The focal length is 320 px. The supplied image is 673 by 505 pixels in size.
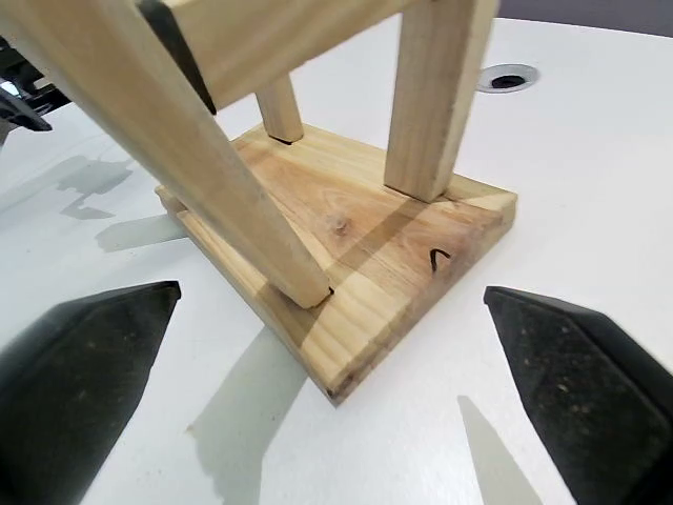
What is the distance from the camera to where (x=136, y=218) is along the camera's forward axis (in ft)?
0.935

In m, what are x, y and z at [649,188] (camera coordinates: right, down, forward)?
(0.178, -0.046, 0.179)

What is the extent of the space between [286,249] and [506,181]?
163mm

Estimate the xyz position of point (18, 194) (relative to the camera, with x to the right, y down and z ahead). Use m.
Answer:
(-0.394, -0.095, 0.391)

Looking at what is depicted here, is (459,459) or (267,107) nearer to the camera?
(459,459)

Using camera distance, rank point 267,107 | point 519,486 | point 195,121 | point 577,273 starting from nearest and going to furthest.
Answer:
point 195,121
point 519,486
point 577,273
point 267,107

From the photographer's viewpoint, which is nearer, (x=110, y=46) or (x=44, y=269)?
(x=110, y=46)

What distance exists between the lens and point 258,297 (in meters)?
0.166

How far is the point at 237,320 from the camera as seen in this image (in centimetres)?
18.2

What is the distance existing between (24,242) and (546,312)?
0.420 m

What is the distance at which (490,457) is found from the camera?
116 millimetres

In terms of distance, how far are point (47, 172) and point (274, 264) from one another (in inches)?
18.78

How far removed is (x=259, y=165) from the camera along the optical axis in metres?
0.261

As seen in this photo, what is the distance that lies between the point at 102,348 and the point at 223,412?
0.094 m

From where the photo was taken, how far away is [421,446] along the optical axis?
123mm

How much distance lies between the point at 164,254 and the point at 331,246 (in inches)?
5.53

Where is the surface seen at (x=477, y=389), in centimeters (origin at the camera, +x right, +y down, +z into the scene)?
(5.9, 4.9, 13.1)

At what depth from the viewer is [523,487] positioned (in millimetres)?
108

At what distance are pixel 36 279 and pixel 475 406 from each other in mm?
330

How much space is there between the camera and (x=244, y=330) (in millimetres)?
176

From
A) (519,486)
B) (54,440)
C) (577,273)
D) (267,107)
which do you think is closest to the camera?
(54,440)

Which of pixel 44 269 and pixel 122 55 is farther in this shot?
pixel 44 269

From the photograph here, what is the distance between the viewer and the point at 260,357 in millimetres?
163
